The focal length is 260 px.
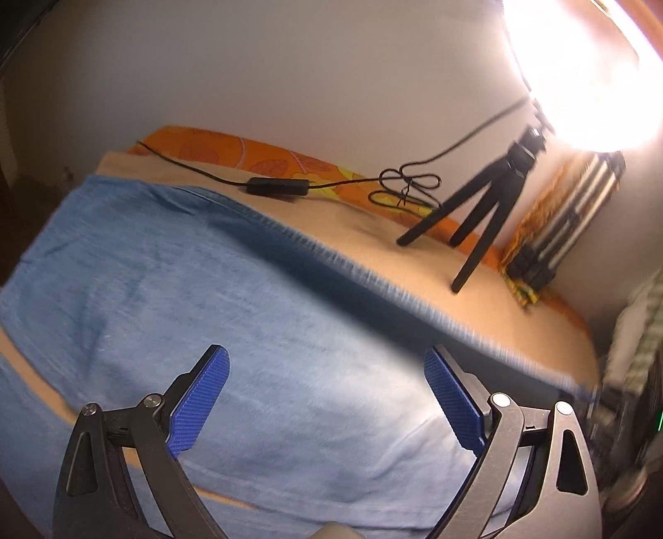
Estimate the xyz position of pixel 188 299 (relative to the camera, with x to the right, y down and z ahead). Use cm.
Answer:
(-10.9, 1.6, 17.9)

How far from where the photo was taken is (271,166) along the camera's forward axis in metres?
0.297

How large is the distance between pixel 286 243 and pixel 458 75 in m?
0.278

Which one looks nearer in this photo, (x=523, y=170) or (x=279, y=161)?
(x=523, y=170)

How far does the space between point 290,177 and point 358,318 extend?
0.623 feet

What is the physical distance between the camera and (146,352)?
0.482 ft

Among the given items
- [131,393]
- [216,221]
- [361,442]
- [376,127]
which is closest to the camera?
[131,393]

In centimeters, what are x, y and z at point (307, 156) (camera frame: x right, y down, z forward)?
(-3.0, -17.2, 33.3)

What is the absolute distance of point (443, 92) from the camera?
0.221 m

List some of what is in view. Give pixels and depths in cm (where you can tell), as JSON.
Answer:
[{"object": "glaring lamp", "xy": [588, 74]}, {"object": "folded silver tripod", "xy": [572, 215]}, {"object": "small black tripod", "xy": [476, 215], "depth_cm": 26.4}, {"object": "black cable", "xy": [199, 172]}, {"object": "pants", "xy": [174, 282], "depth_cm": 18.2}, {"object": "inline switch box", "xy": [278, 186], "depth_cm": 25.9}]

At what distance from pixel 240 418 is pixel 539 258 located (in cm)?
42.4

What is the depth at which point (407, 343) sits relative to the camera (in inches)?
8.63

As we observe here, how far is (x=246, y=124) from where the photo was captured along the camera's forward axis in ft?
1.004

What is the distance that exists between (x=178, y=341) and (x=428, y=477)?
9.03 inches

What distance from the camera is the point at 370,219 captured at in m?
0.295

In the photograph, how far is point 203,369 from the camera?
3.43 inches

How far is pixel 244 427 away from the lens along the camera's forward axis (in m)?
0.146

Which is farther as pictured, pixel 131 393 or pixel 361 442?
pixel 361 442
